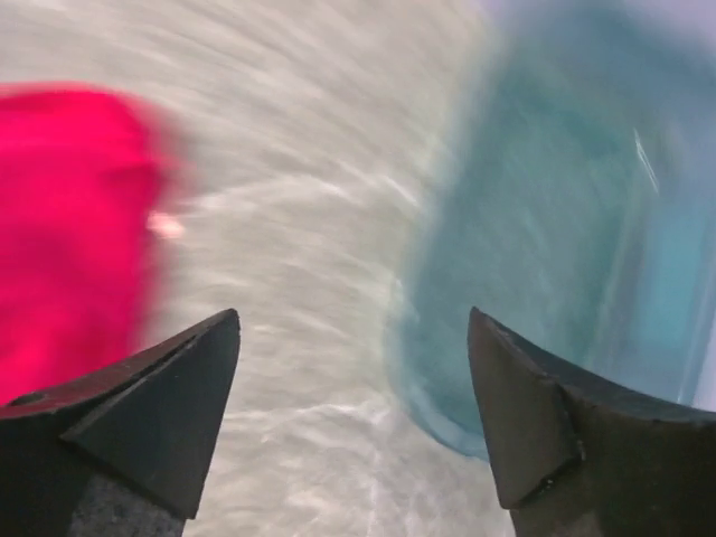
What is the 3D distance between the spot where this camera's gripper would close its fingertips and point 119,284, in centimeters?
20.4

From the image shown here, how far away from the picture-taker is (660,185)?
439 millimetres

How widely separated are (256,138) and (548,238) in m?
0.274

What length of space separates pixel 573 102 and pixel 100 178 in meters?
0.411

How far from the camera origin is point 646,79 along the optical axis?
16.06 inches

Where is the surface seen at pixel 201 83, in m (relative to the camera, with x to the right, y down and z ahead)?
(-0.132, -0.147, 0.350)

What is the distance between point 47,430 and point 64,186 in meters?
0.252

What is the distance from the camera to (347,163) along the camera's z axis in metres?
0.371

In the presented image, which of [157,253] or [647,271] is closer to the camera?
[157,253]

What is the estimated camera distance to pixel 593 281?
41.4 centimetres

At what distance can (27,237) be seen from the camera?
24.4 cm

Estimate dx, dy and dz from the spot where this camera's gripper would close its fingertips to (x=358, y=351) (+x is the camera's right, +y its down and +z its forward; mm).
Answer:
(-1, 51, 211)

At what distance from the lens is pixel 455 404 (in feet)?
1.227

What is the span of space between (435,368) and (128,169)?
0.903ft

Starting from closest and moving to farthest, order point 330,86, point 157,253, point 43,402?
point 43,402
point 157,253
point 330,86

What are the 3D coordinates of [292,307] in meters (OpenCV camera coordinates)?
(-0.059, 0.033, 0.352)

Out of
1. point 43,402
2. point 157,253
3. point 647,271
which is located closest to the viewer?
point 43,402

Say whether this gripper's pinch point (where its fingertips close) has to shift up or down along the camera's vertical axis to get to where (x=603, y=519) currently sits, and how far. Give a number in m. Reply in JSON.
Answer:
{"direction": "down", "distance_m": 0.021}

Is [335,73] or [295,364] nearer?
[295,364]

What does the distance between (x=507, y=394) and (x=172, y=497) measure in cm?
8.2

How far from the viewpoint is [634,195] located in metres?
0.432

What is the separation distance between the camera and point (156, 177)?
0.296 meters

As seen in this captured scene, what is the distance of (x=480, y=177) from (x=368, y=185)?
0.104 metres

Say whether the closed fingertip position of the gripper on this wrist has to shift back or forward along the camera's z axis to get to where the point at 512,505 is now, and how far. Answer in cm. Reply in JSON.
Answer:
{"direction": "back", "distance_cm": 4.7}

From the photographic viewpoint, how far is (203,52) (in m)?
0.352

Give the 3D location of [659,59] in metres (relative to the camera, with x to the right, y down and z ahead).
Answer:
(0.261, -0.184, 0.388)
